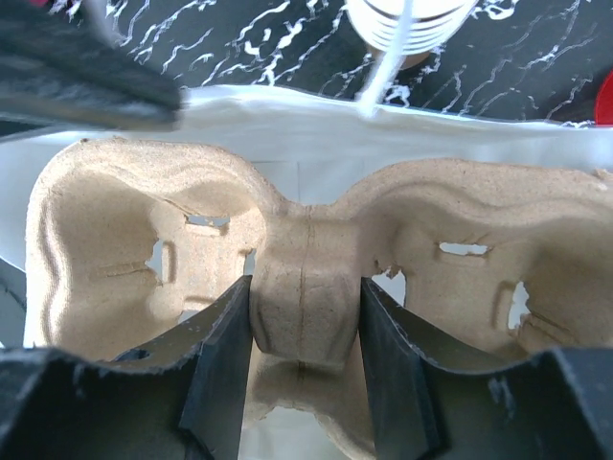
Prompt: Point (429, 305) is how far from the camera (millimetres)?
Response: The depth of point (429, 305) is 152 mm.

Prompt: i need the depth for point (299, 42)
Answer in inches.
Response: In camera coordinates, point (299, 42) has a depth of 14.3 in.

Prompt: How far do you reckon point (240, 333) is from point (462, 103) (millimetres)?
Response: The direct distance between point (240, 333) and point (462, 103) works out to 323 mm.

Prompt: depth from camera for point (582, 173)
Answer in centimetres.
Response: In this image, the depth of point (582, 173) is roughly 10.2 cm.

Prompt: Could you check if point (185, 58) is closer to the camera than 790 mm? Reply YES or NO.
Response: YES

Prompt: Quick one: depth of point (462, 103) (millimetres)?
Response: From where the picture was taken, point (462, 103) is about 349 mm away.

